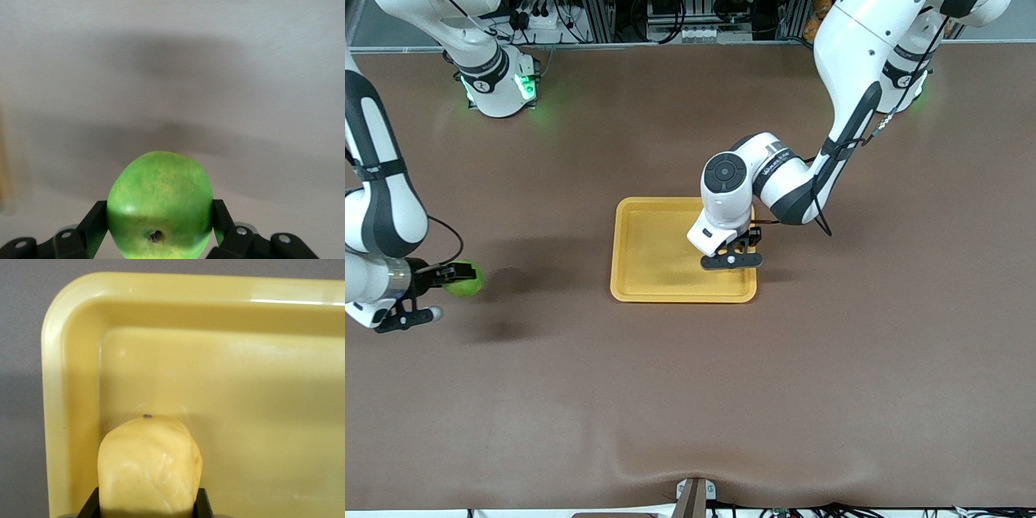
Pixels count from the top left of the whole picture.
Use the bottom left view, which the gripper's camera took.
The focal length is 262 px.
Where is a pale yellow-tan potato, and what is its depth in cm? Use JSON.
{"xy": [150, 465], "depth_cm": 13.2}
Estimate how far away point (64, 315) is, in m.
0.152
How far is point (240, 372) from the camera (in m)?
0.170
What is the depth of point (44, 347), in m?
0.156
